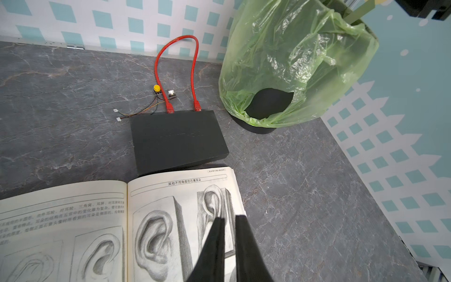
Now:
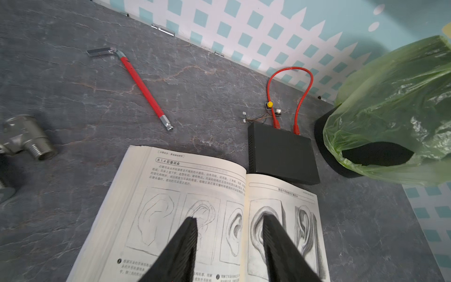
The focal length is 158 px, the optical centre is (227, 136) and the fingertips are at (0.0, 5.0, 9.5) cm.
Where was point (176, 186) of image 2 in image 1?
out of view
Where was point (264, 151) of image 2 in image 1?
[147, 147]
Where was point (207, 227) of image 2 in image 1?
out of view
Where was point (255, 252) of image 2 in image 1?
[142, 273]
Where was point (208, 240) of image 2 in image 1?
out of view
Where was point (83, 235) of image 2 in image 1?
out of view
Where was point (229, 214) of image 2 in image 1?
[82, 251]
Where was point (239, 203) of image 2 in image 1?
[103, 228]
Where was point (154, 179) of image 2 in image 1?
out of view
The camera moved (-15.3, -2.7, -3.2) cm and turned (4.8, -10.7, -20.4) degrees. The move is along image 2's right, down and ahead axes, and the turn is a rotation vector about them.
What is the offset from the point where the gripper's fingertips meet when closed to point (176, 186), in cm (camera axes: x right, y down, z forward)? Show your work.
Same point in image 1: out of view, so can't triangulate
Estimated depth ~ 22.3 cm
Right of the camera ~ -7.2 cm
Down from the camera ~ 6.6 cm
Offset = (right, down, depth) - fingertips = (-7.2, 6.6, 22.3) - (0.0, 5.0, 9.5) = (-7.2, 1.6, 12.8) cm
If I closed now, would that point be between the fingertips? no
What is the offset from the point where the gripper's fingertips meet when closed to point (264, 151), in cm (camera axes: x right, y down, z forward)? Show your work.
Same point in image 1: (147, 147)
Lens distortion: small
With the camera's turn undone = (147, 147) rotated by (-4.8, 10.7, 20.4) degrees = (179, 137)
Shift in x = 179 - 264 = -85 px
Pixels from centre = 179 - 227 = -48 px
Depth = (focal length * move right - pixels from centre * move ahead) / shift = (158 * (-15.3) - (-48) * (-3.2)) / (-85) = (-2417.4 - 153.6) / (-85) = -2571 / (-85) = 30.2 cm
Right of the camera ~ 7.0 cm
Down from the camera ~ 2.6 cm
Offset = (right, down, depth) - fingertips = (7.0, 2.6, 30.2) - (0.0, 5.0, 9.5) = (7.0, -2.4, 20.7) cm
If I closed now, would that point be between the fingertips? no
